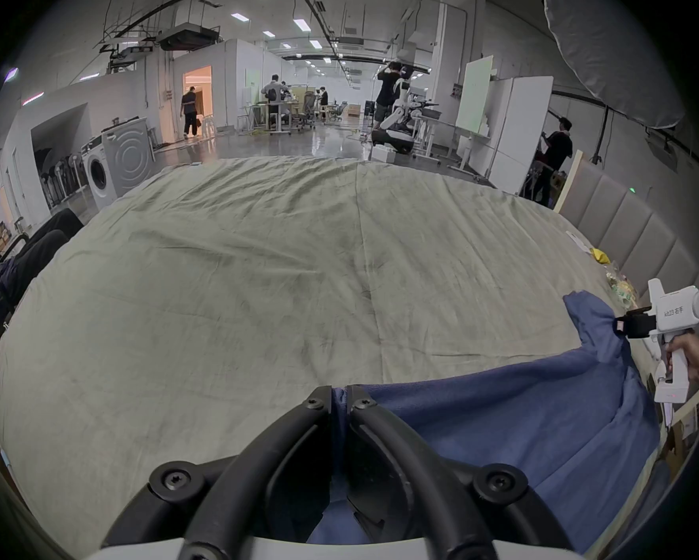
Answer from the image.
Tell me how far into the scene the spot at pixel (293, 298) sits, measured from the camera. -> 24.9 cm.
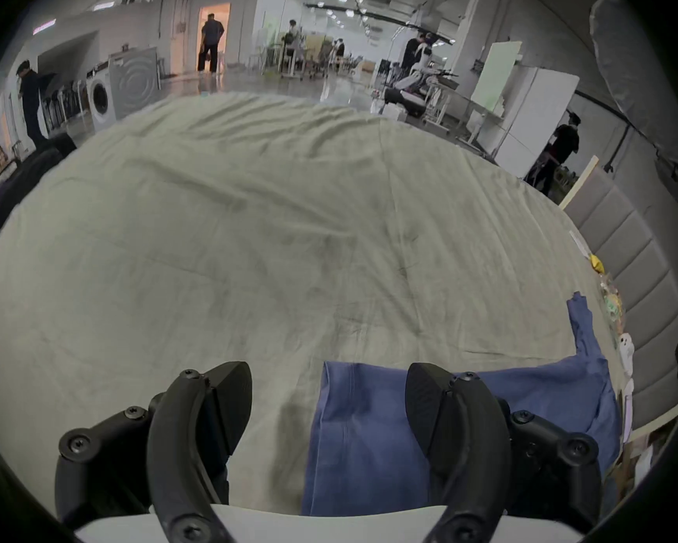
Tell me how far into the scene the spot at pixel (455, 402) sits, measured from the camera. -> 6.6 cm.
